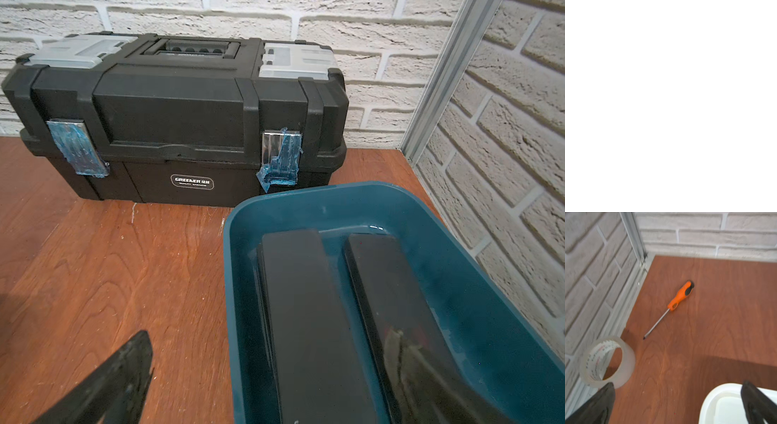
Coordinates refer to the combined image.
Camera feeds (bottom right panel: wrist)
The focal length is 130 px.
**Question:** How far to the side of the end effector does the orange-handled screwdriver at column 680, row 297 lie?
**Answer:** 0.4 cm to the right.

